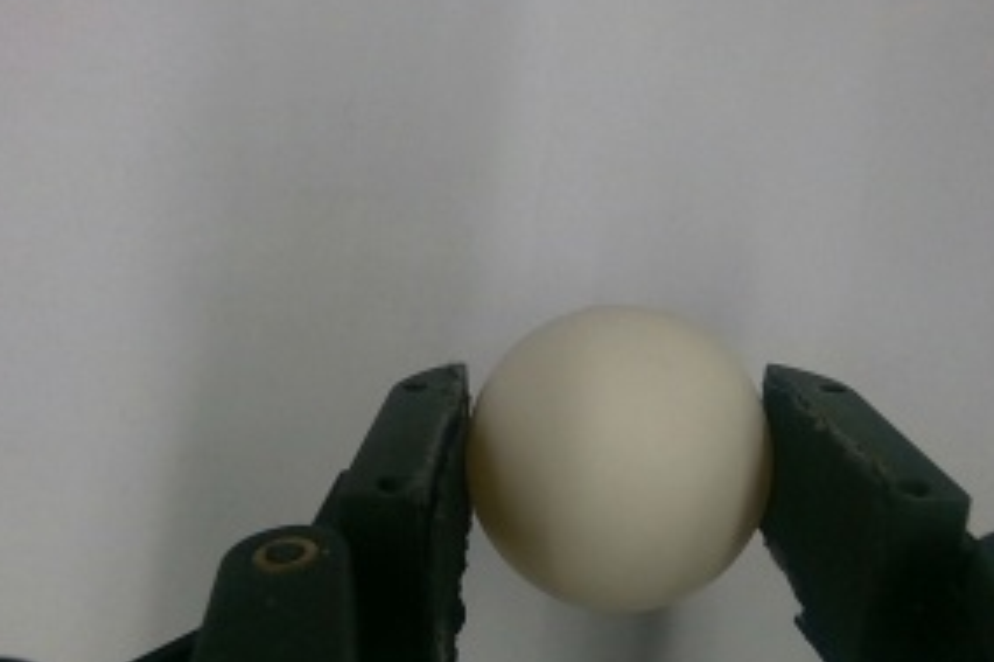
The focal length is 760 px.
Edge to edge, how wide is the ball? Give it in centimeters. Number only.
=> 3.3
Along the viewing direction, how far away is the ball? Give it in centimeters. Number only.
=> 7.8
